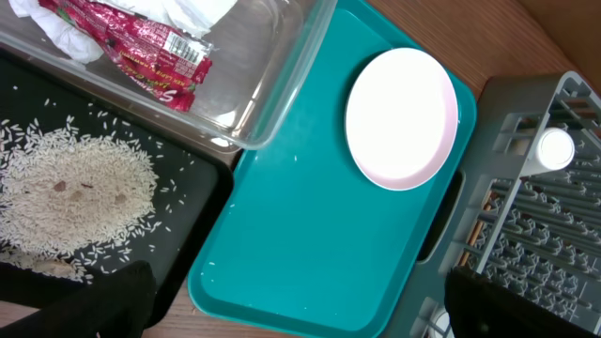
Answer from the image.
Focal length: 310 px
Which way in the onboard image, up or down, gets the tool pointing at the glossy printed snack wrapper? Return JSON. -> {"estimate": "up"}
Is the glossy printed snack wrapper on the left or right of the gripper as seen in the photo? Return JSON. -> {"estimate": "left"}
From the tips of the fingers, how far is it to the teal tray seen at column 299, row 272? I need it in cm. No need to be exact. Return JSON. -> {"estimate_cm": 32}
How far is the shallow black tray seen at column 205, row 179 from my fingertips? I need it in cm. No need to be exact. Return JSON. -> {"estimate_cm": 27}
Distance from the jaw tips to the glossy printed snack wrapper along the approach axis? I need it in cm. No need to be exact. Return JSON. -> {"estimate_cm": 22}
